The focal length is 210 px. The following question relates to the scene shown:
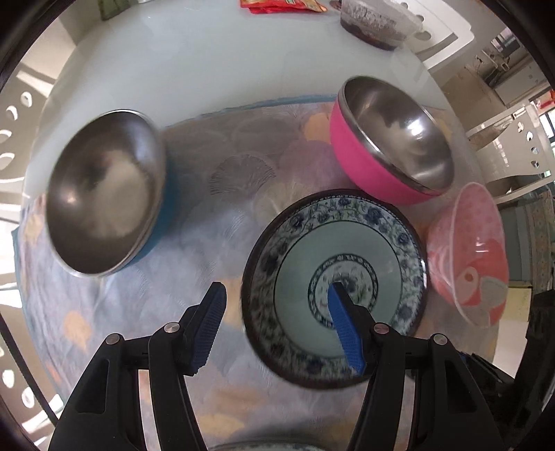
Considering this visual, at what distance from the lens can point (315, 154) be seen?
23.3 cm

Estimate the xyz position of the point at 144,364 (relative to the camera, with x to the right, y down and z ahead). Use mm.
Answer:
(-52, 53, 61)

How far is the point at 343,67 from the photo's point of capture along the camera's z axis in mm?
276

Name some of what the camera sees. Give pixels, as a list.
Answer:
- blue-patterned plate [306, 269]

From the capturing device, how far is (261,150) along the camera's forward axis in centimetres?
22.5

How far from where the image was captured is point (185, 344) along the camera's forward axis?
69 mm

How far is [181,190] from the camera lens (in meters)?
0.208

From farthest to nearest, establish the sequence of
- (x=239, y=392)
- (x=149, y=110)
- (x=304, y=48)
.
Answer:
(x=304, y=48), (x=149, y=110), (x=239, y=392)

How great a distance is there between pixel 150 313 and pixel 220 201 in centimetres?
14.3

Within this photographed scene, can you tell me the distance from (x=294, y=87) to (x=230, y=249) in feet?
0.741

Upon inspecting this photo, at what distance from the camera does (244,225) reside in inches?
8.35

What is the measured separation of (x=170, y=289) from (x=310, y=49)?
0.427 meters

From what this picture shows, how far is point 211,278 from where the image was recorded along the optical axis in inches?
7.92

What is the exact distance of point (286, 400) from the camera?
0.608 feet

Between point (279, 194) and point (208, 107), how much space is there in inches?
5.64

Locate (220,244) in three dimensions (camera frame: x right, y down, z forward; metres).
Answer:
(-0.054, 0.014, 0.207)

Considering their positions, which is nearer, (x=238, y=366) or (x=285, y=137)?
(x=238, y=366)

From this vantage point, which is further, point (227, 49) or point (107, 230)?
point (227, 49)
